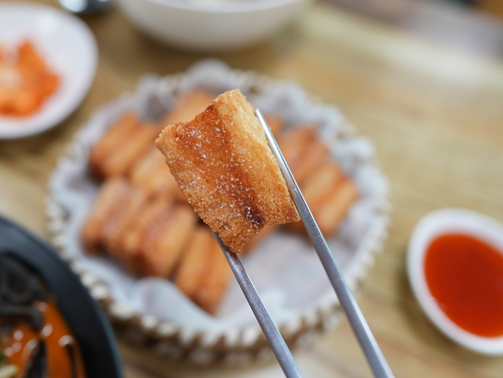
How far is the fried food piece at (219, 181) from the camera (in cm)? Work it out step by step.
Opposite edges: (223, 93), (294, 222)
Physical size: about 5.2 cm
Size in the image = sqrt((294 - 223)^2 + (222 - 93)^2) = 147 px
Focal length: about 460 px
Distance = focal length * physical size / size in the image = 460 * 5.2 / 147 = 16.3 cm
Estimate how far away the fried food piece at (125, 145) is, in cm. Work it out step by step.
Opposite edges: (151, 121), (104, 177)
Physical size: about 5.3 cm
Size in the image = sqrt((151 - 104)^2 + (177 - 121)^2) = 73 px
Distance = focal length * physical size / size in the image = 460 * 5.3 / 73 = 33.4 cm
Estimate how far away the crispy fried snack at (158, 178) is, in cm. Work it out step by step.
Opposite edges: (141, 158), (187, 202)
Physical size: about 4.5 cm
Size in the image = sqrt((187 - 141)^2 + (202 - 158)^2) = 64 px
Distance = focal length * physical size / size in the image = 460 * 4.5 / 64 = 32.3 cm
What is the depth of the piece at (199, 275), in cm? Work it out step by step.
Opposite edges: (212, 232), (184, 293)
Physical size: about 4.1 cm
Size in the image = sqrt((212 - 184)^2 + (293 - 232)^2) = 67 px
Distance = focal length * physical size / size in the image = 460 * 4.1 / 67 = 28.1 cm
